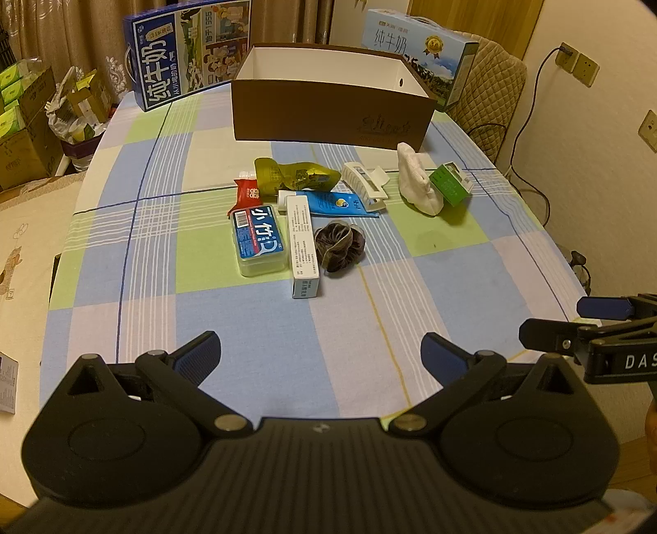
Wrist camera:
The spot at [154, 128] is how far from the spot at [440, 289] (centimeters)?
59.7
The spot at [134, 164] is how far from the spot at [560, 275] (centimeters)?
77.4
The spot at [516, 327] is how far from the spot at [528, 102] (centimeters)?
96.2
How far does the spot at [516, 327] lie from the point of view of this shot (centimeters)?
35.2
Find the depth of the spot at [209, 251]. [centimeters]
36.8
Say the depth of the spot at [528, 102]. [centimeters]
82.7
